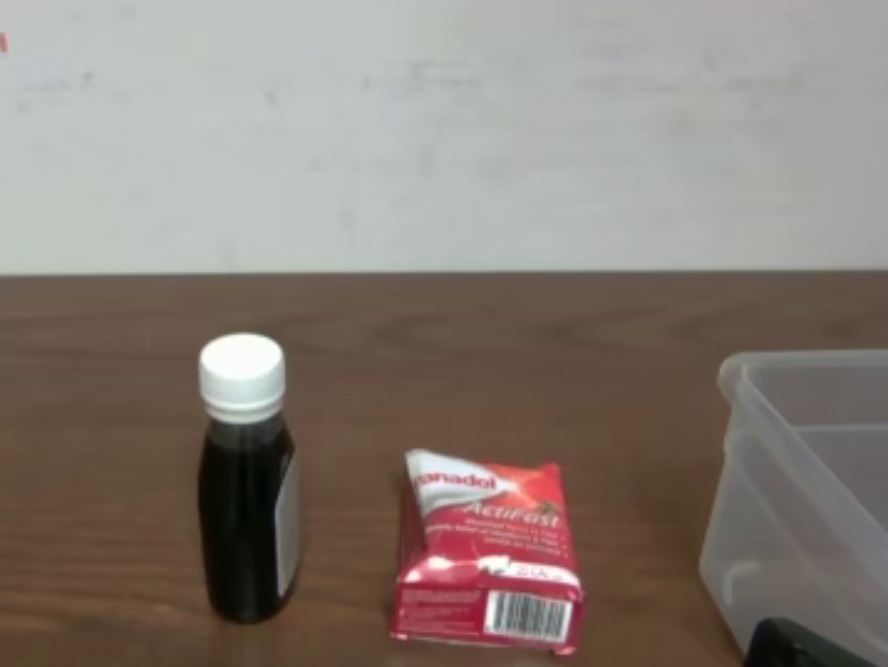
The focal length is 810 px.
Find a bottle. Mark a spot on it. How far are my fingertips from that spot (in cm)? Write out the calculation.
Where the fingertips would meet: pixel (332, 666), depth ≈ 9.5 cm
Bottle: pixel (249, 514), depth ≈ 29.3 cm
Forward = object depth - fingertip depth = 29.3 - 9.5 = 19.8 cm
Right of the fingertips ≈ -3.2 cm
Down from the fingertips ≈ 1.5 cm
Straight-line distance = √(forward² + right² + down²) = √(19.8² + (-3.2)² + 1.5²) = 20.1 cm
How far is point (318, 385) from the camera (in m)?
0.481
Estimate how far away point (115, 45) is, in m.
0.528
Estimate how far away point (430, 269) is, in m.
0.620
